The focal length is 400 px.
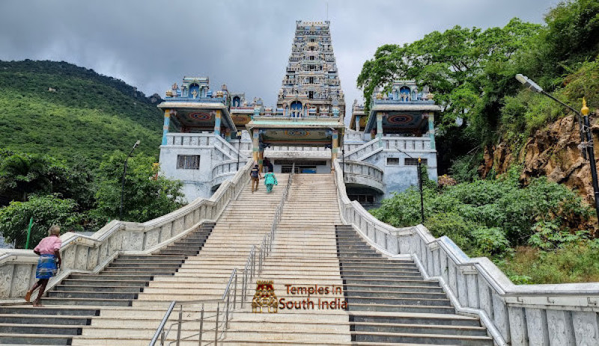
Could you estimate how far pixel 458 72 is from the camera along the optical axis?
3125 centimetres

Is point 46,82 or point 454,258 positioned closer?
point 454,258

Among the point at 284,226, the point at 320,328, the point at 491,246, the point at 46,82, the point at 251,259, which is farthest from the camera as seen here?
the point at 46,82

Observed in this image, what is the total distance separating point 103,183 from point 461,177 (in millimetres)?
20581

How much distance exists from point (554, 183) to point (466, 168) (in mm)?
11568

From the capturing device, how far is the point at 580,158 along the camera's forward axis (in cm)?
1350

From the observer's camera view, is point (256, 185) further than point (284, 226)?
Yes

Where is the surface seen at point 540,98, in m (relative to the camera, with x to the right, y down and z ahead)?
(10.58, -3.28, 17.42)

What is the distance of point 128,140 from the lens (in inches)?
2062

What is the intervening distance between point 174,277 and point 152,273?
2.52ft

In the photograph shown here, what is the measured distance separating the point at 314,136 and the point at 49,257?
20.6m

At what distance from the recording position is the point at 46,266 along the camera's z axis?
728cm

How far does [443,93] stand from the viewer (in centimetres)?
3170

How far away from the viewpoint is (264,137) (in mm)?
27062

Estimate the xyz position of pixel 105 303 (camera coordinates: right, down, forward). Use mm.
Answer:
(-3844, 2592, 7863)

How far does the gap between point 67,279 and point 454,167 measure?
24.2 meters

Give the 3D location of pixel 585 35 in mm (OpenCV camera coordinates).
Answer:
(11948, -5763, 16625)

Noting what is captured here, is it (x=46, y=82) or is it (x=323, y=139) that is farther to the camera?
(x=46, y=82)

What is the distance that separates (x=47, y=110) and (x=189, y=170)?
41.3m

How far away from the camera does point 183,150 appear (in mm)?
26938

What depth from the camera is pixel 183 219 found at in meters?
13.4

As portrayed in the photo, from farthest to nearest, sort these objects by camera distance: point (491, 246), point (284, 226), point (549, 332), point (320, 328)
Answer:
point (284, 226)
point (491, 246)
point (320, 328)
point (549, 332)

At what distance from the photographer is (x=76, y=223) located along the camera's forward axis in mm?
17562
